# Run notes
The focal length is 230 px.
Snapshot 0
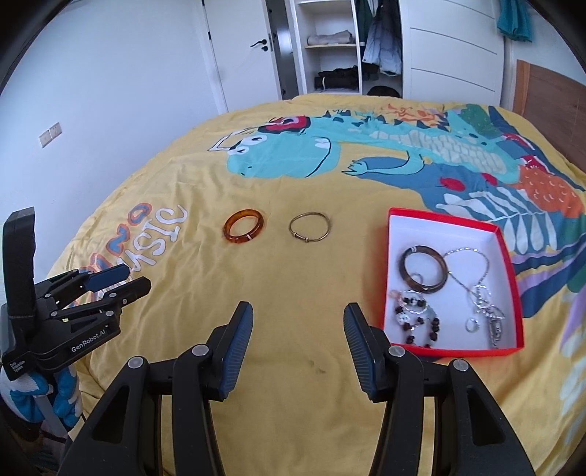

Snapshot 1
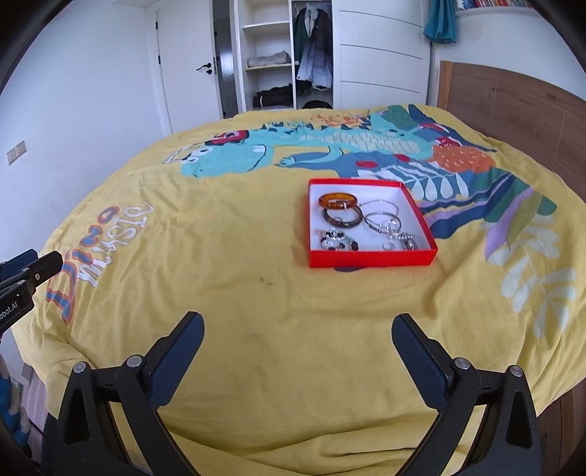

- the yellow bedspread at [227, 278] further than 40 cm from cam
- nope
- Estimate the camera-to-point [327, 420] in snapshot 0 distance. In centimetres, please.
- 18.2 cm
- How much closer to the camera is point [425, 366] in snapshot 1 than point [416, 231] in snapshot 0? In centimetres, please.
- 25.8 cm
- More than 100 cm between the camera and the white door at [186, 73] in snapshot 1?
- yep
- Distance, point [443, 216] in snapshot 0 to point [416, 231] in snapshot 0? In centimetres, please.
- 5.2 cm
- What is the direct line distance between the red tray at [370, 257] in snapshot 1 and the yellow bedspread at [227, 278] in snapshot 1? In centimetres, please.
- 21.2 cm
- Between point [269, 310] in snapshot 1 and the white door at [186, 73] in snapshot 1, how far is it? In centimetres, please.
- 227.9 cm
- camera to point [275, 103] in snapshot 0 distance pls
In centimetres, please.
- 102.2 cm
